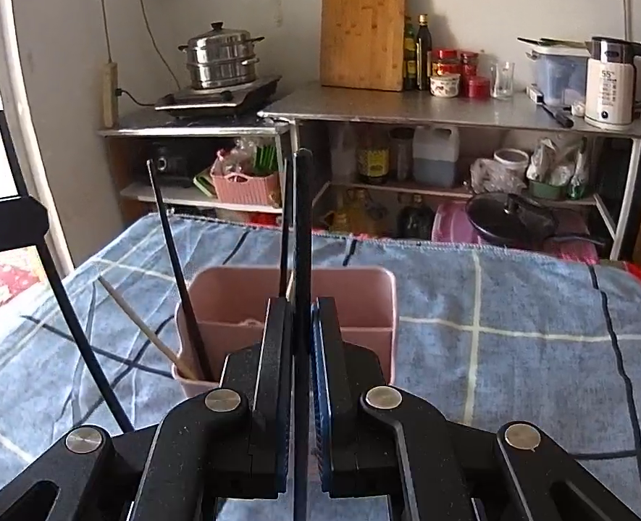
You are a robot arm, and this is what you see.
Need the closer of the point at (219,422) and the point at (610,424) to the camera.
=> the point at (219,422)
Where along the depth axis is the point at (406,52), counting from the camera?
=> 54.3 inches
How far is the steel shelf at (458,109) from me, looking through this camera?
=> 46.7 inches
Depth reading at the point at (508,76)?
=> 50.2 inches
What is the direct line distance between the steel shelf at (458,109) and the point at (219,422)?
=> 50.1 inches
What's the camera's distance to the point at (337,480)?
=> 2.8 inches
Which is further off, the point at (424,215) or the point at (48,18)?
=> the point at (424,215)
